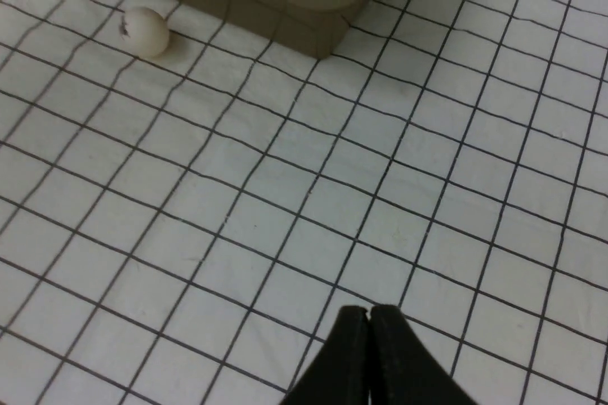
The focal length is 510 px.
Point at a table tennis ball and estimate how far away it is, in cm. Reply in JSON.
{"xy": [144, 30], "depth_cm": 42.5}
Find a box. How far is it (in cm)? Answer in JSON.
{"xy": [304, 24], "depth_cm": 41.3}
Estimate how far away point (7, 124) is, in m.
0.413
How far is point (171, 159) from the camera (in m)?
0.409
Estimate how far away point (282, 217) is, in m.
0.392
